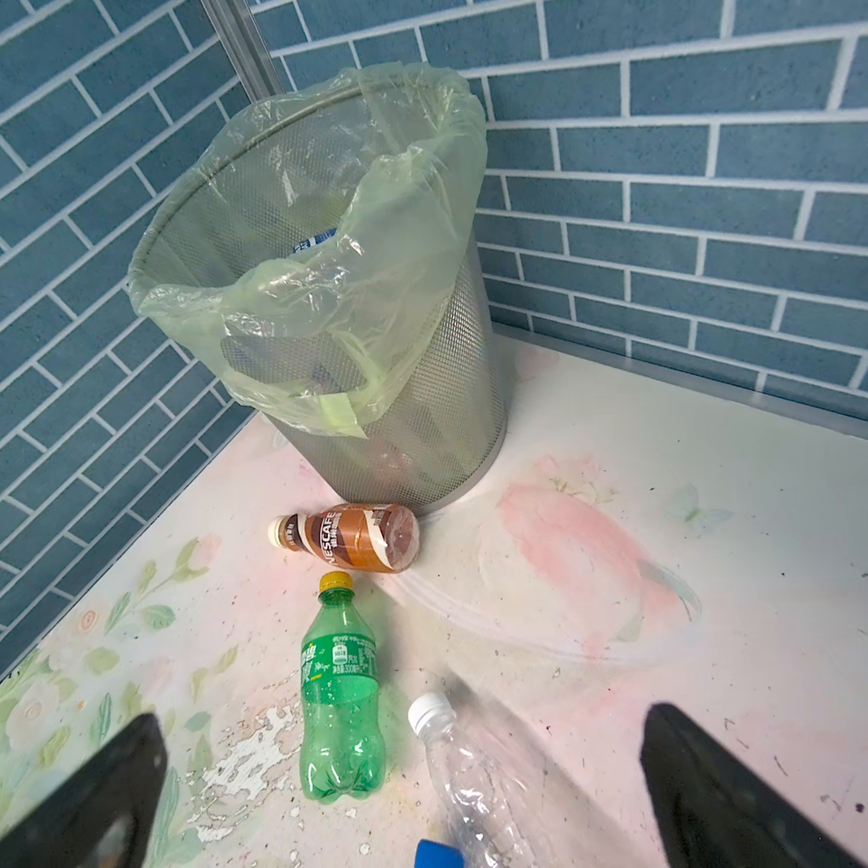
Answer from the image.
- Width of the green bottle at (344,746) please. Use cm. Round it. Return JSON.
- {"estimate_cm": 6}
- Which one is more in the foreground, the brown-labelled bottle at (364,537) or the green bottle at (344,746)? Return JSON.
- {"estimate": "green bottle"}
